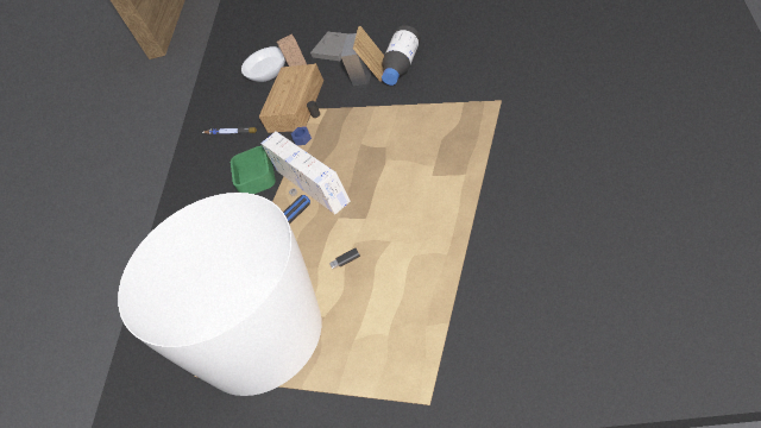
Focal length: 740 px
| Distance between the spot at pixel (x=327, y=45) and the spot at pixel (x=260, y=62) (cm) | 15.7 |
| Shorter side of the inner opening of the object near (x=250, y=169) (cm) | 6.2 |
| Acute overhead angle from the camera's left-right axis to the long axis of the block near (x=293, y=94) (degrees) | 77 |
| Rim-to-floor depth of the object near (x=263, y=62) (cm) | 1.7 |
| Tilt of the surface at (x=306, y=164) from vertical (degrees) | 89 |
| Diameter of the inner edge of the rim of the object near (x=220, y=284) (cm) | 24.9 |
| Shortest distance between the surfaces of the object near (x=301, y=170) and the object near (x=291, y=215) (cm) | 0.9 |
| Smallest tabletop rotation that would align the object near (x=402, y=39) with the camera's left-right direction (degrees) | 72 |
